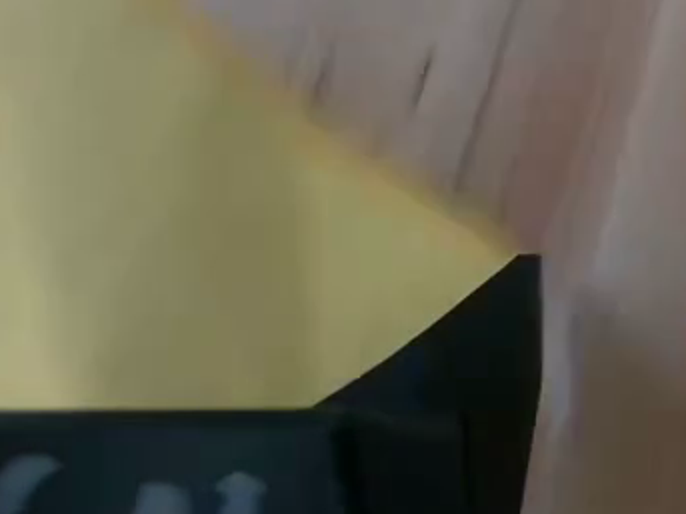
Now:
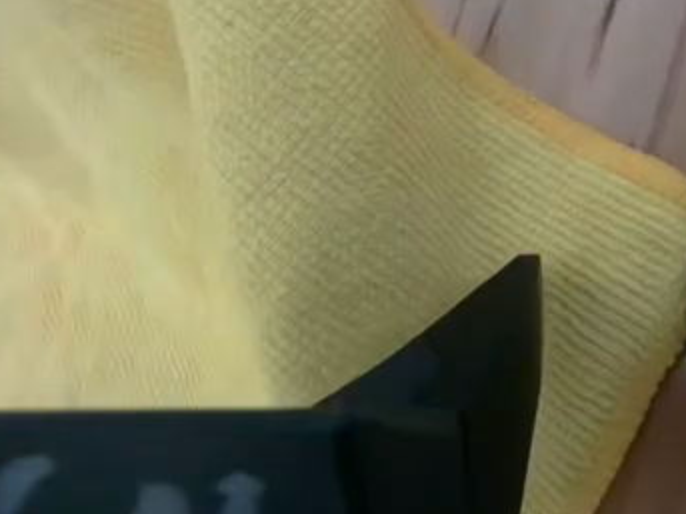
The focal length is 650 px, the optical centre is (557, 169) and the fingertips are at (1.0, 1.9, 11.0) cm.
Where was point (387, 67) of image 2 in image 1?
[219, 122]
